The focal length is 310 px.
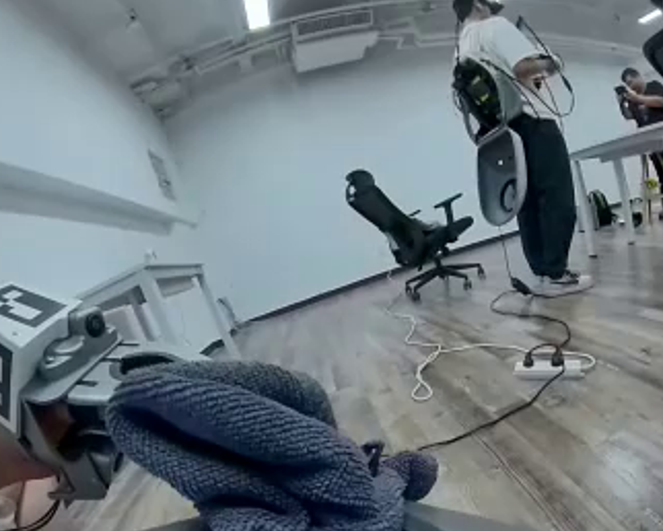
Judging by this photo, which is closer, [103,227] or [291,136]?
[103,227]

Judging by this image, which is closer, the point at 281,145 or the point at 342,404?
the point at 342,404

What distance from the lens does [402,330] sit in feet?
5.610

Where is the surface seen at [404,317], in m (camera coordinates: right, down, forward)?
(0.469, 0.324, 1.951)

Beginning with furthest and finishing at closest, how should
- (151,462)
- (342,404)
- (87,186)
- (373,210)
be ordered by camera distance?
(373,210), (87,186), (342,404), (151,462)

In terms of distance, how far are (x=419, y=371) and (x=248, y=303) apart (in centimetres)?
293.0

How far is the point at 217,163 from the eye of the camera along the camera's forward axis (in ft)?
12.153

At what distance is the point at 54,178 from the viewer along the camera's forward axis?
1.413 metres

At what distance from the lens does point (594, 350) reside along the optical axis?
84.3 centimetres

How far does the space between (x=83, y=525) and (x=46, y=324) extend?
1.150 m

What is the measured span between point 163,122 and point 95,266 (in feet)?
8.737

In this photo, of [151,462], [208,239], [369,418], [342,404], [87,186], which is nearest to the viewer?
[151,462]

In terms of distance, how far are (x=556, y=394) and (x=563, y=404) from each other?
0.172 feet

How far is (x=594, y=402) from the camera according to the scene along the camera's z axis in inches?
24.09

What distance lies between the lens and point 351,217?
3858mm

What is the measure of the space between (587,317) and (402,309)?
4.018 feet

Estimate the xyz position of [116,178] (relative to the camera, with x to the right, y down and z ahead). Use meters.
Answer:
(-1.598, -0.738, 2.141)

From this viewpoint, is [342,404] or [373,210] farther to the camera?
[373,210]

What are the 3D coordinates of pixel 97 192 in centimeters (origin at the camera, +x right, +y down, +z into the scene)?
(-152.8, -56.3, 183.9)

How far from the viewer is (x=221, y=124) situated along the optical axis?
3.702 meters

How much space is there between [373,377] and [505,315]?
0.758 m

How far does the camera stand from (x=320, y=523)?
0.061m

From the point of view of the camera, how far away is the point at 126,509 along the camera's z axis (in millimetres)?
706
